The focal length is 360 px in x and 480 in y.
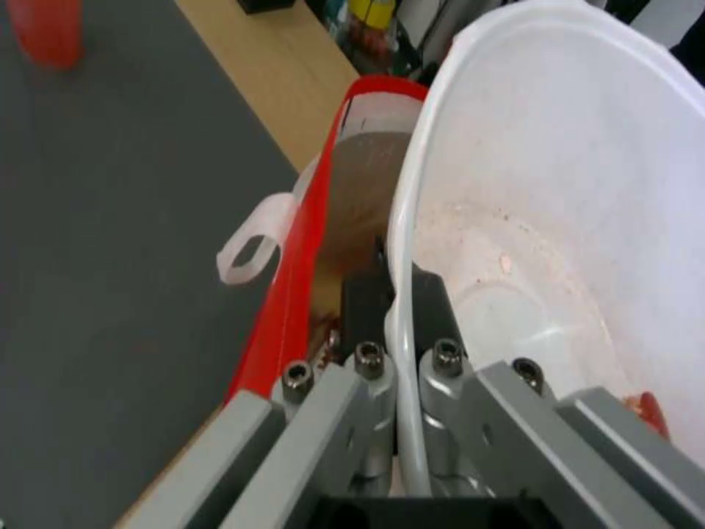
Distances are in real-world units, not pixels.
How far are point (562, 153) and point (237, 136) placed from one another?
42.5 centimetres

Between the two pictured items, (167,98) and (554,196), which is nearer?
(554,196)

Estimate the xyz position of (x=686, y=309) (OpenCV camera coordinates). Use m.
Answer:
(0.174, 0.018, 0.184)

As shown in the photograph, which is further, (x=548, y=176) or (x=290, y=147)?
(x=290, y=147)

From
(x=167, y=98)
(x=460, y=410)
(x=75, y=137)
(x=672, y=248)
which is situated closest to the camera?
(x=460, y=410)

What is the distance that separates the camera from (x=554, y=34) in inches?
6.14

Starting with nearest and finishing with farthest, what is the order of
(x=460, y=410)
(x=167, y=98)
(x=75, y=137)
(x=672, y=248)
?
(x=460, y=410)
(x=672, y=248)
(x=75, y=137)
(x=167, y=98)

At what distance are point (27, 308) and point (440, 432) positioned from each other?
0.388m

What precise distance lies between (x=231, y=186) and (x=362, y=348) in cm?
41.6

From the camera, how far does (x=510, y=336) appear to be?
0.661 ft

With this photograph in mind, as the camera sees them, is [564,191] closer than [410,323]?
No

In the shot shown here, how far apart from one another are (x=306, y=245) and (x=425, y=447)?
9.7 cm

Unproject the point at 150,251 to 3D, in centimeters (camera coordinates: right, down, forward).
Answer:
(-22.2, -1.0, 38.9)

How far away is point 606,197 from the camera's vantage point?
0.195m

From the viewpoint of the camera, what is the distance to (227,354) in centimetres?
38.7

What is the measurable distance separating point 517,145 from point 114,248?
386mm

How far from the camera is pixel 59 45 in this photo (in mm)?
396

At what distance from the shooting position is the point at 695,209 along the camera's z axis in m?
0.173

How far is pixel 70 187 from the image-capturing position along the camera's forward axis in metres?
0.374

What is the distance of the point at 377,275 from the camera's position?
124 mm

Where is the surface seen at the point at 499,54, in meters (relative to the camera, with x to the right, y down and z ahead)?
(0.065, -0.069, 0.156)

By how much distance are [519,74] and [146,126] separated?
17.19 inches

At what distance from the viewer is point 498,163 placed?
0.649 ft
